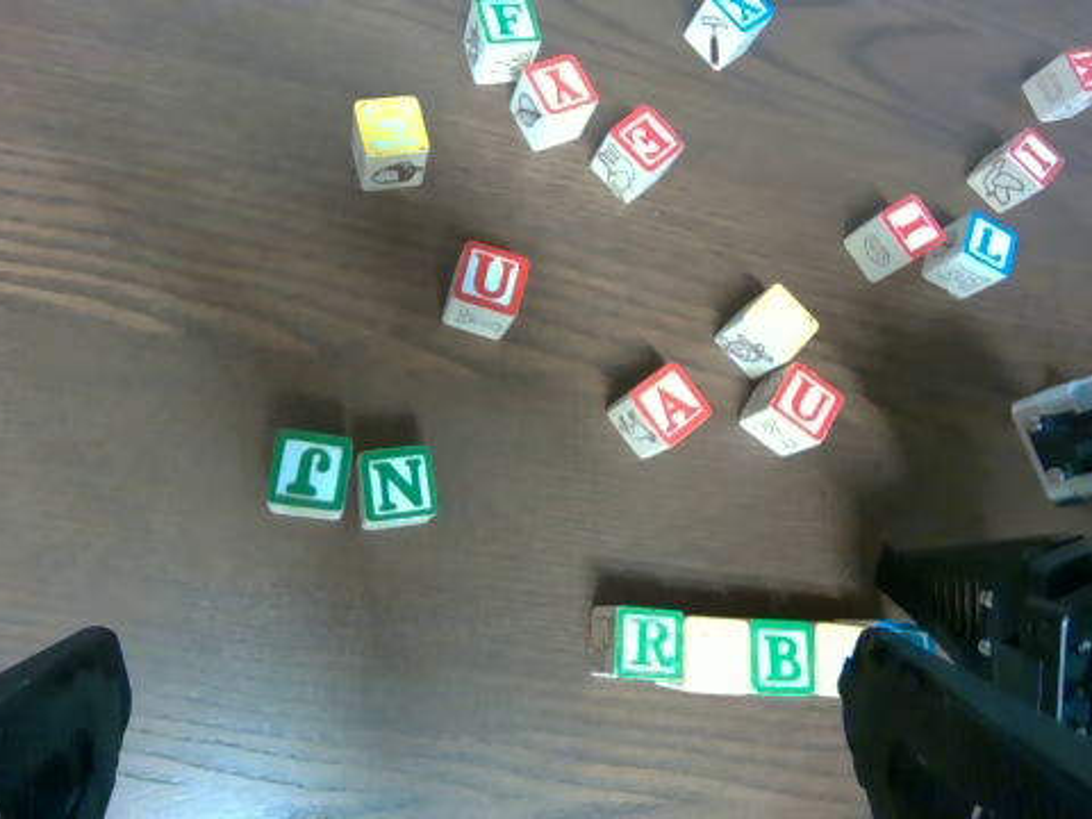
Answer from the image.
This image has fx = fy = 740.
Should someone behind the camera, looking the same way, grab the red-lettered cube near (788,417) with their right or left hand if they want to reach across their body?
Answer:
left
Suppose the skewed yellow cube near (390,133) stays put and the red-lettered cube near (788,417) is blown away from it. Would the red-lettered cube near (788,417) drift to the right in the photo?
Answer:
yes
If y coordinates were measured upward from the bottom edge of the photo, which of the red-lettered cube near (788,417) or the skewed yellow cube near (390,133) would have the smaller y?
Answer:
the red-lettered cube
